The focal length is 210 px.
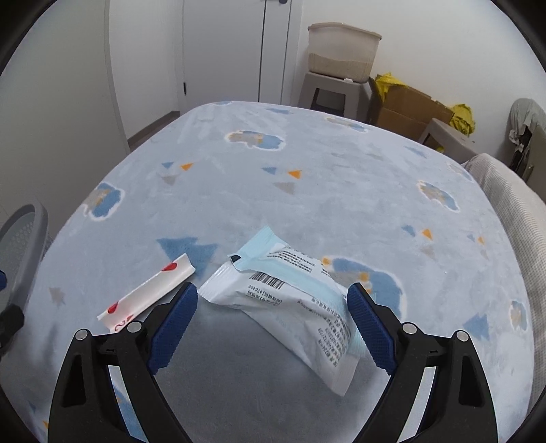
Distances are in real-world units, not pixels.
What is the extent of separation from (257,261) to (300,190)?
0.367 ft

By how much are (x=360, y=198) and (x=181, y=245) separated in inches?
7.28

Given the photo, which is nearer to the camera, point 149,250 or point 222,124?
point 149,250

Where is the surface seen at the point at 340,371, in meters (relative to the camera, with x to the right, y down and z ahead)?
(0.039, 0.085, 0.098)

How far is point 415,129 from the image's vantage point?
0.769 m

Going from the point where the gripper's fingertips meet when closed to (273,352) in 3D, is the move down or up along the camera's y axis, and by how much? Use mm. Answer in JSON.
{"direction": "down", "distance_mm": 41}

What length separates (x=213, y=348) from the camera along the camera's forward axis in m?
0.113

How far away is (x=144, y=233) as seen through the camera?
164 mm

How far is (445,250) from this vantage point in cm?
17.6

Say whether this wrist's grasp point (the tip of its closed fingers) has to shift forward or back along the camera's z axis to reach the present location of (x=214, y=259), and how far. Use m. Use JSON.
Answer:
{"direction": "forward", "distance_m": 0.026}

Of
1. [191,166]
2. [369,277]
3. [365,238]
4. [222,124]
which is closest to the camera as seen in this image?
[369,277]

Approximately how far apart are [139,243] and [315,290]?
14.9 cm

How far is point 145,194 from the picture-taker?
0.645 ft

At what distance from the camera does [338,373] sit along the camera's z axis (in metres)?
0.096

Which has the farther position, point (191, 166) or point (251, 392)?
point (191, 166)

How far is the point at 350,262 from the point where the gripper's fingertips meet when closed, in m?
0.071

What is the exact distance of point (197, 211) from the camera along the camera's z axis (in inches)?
7.29

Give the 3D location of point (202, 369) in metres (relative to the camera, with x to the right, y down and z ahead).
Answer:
(-0.044, 0.087, 0.102)

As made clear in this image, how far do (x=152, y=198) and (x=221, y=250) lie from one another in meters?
0.104

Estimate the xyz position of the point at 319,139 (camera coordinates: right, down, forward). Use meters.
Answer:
(0.072, -0.137, 0.300)

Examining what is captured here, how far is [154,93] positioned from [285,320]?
5.545 ft

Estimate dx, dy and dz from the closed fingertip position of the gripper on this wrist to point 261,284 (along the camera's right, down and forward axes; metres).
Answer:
(-0.008, -0.005, -0.015)

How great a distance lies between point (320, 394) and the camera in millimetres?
97

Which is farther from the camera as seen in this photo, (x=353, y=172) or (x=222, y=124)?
(x=222, y=124)

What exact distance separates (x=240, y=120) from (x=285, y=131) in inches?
3.51

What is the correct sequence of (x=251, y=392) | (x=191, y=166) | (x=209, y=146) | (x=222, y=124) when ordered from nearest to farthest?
(x=251, y=392)
(x=191, y=166)
(x=209, y=146)
(x=222, y=124)

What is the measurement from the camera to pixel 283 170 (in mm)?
236
